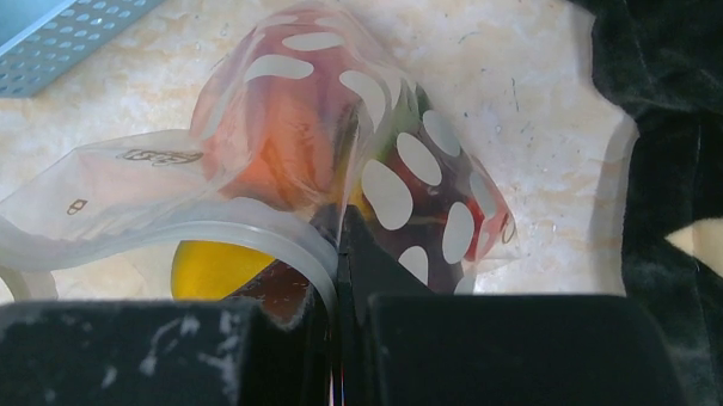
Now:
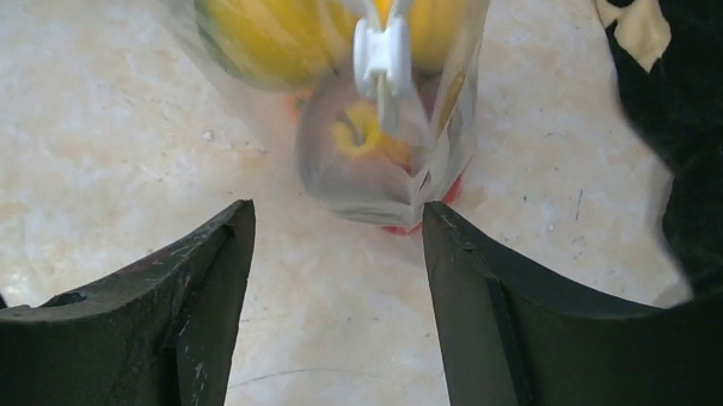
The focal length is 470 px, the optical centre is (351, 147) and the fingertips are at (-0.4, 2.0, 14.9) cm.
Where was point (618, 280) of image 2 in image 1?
[572, 144]
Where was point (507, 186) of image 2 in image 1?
[445, 112]
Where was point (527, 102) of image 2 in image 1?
[430, 15]
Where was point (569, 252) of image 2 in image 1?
[521, 143]
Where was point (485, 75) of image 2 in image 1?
[377, 9]
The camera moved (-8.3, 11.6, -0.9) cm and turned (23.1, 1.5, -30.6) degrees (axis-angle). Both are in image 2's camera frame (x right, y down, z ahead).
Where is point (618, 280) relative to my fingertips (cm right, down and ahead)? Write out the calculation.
Match in image 1: (572, 144)
Lens distortion: small
With the camera's turn undone = (572, 144) rotated by (-23.1, -1.5, 30.6) degrees = (500, 464)
Parallax in y = 464 − 280 = 184 px
Pixels from centre = 464 − 147 = 317 px
Depth = (focal length × move down − pixels from centre × move ahead) ÷ parallax = (470 × 11.6 − 317 × (-0.9)) ÷ 184 = (5452 − (-285.3)) ÷ 184 = 5737.3 ÷ 184 = 31.2 cm
Right of the camera ≈ 18.0 cm
Down from the camera ≈ 8.9 cm
From the fingertips = (right, down, depth) − fingertips = (18.0, 8.9, 31.2) − (-0.4, 2.0, 14.9) = (18.4, 6.9, 16.3) cm
Between the fingers? no
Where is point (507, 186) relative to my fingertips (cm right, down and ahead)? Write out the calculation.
Match in image 1: (445, 112)
Lens distortion: small
With the camera's turn undone = (445, 112) rotated by (-23.1, -1.5, 30.6) degrees = (392, 353)
Parallax in y = 353 − 186 = 167 px
Pixels from centre = 353 − 147 = 206 px
Depth = (focal length × move down − pixels from centre × move ahead) ÷ parallax = (470 × 11.6 − 206 × (-0.9)) ÷ 167 = (5452 − (-185.4)) ÷ 167 = 5637.4 ÷ 167 = 33.8 cm
Right of the camera = (x − centre x) × depth ÷ focal length = (507 − 351) × 33.8 ÷ 470 = 11.2 cm
Down from the camera = (y − centre y) × depth ÷ focal length = (186 − 147) × 33.8 ÷ 470 = 2.8 cm
From the fingertips = (right, down, depth) − fingertips = (11.2, 2.8, 33.8) − (-0.4, 2.0, 14.9) = (11.6, 0.8, 18.9) cm
Between the fingers? no
